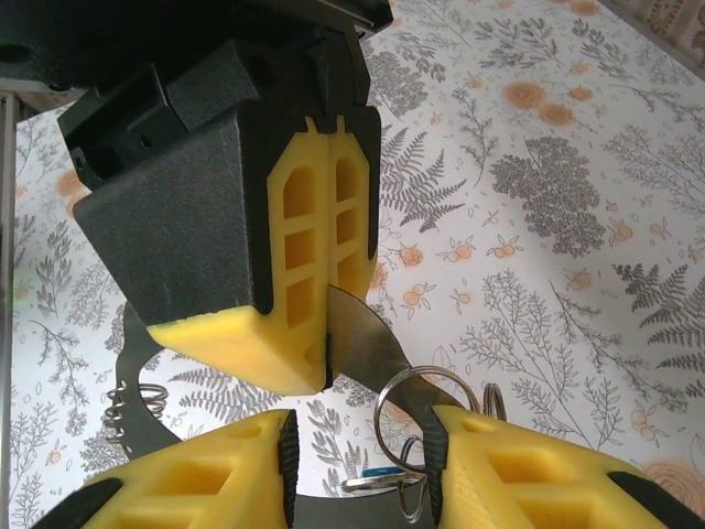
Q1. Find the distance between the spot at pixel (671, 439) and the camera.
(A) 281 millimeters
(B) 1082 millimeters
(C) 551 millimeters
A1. A

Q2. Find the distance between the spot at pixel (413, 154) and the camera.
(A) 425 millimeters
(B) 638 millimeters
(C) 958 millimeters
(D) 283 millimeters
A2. A

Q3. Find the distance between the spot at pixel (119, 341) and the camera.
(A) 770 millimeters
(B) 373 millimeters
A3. B

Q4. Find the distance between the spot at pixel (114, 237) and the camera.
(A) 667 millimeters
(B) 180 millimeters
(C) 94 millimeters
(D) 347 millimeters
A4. C

